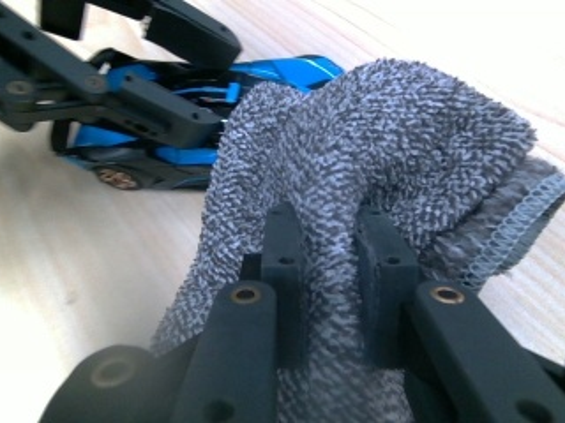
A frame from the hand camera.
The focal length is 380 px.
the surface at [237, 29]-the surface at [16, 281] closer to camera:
the surface at [16, 281]
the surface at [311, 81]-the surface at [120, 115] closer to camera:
the surface at [120, 115]
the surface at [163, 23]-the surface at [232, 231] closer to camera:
the surface at [232, 231]
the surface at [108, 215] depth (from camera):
19.1 centimetres
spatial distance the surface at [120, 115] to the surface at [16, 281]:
10.4 centimetres
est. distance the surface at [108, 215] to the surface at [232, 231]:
12.3 centimetres
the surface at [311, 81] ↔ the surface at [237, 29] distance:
9.1 centimetres
